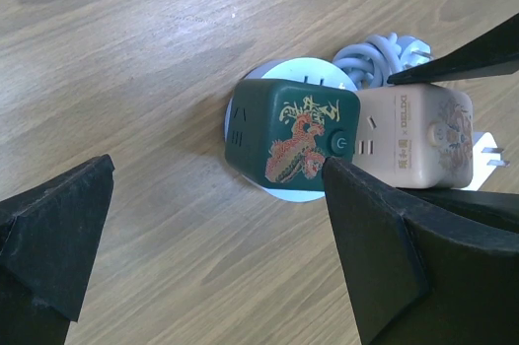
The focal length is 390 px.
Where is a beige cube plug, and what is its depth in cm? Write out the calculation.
Location: (414, 131)
Edge pixels: (413, 85), (413, 187)
Size in pixels = 187 - 85 = 102 px
Physical size ≈ 5.3 cm
Distance = focal length * physical size / size in pixels = 390 * 5.3 / 102 = 20.3 cm
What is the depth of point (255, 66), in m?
0.284
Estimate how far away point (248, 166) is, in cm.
20.0
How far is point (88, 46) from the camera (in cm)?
23.6
